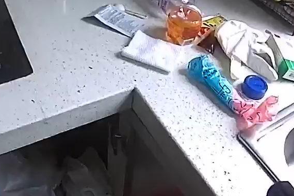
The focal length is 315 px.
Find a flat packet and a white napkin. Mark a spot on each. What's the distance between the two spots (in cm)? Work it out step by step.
Flat packet: at (119, 19), depth: about 59.8 cm
White napkin: at (153, 51), depth: about 52.9 cm
Gap in the image plane: about 9.2 cm
Depth gap = 59.8 - 52.9 = 6.9 cm
Total distance = sqrt(gap in the image plane^2 + depth gap^2) = sqrt(9.2^2 + 6.9^2) = 11.5 cm
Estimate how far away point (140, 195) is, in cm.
65.9
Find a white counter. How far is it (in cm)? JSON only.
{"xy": [73, 73], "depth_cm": 49.0}
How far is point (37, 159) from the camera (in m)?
0.728
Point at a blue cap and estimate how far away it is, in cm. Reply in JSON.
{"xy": [255, 86], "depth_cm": 47.1}
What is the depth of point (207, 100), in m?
0.467
